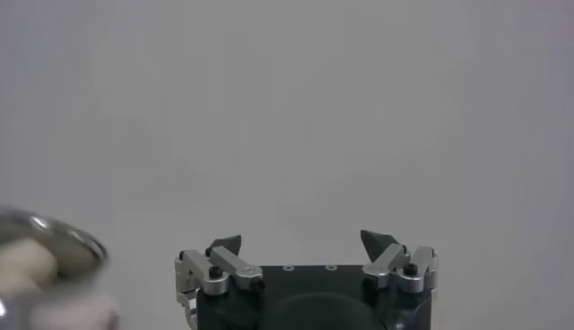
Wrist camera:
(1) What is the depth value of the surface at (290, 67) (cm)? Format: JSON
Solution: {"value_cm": 62.6}
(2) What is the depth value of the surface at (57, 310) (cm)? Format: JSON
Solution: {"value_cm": 28.3}
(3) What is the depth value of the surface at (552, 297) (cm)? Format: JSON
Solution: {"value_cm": 53.0}
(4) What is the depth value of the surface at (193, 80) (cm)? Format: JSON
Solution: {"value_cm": 63.6}
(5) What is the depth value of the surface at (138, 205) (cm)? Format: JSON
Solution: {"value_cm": 63.7}
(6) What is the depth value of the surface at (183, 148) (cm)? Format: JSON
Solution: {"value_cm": 63.9}
